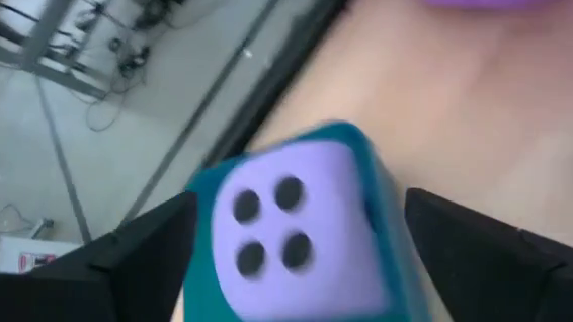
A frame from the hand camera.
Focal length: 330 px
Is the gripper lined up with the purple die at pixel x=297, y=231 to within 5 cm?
yes
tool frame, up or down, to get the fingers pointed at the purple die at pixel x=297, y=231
down
